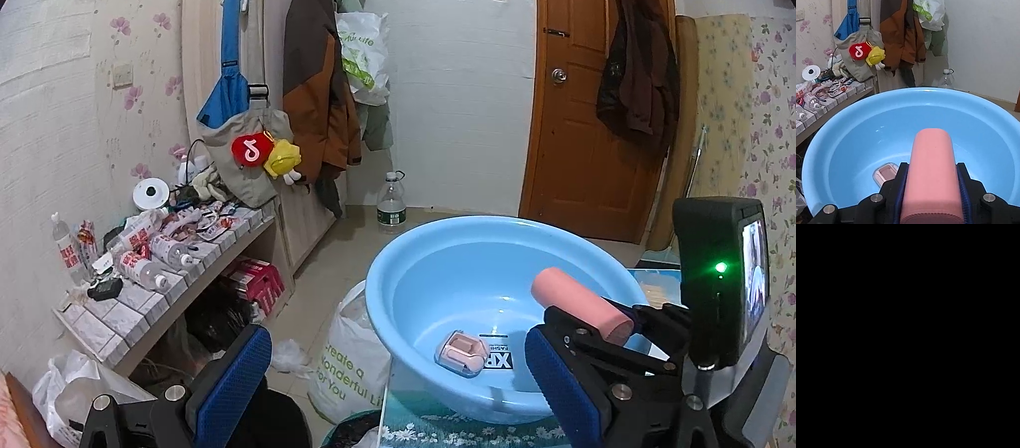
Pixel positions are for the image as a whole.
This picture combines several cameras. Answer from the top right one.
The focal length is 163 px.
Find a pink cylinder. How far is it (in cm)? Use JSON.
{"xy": [931, 180], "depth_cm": 8.8}
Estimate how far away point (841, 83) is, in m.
0.86
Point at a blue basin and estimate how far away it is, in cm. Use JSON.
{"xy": [830, 133], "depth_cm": 18.0}
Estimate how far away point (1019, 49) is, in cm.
114.3
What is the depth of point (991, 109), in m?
0.22
